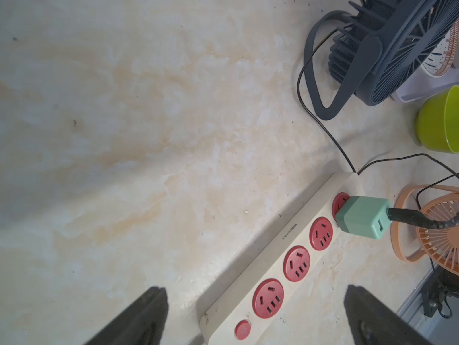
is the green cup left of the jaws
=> No
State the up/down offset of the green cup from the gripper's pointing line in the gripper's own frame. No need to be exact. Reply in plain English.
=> Offset is 0.03 m up.
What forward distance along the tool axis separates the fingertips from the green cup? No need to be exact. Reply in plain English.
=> 0.26 m forward.
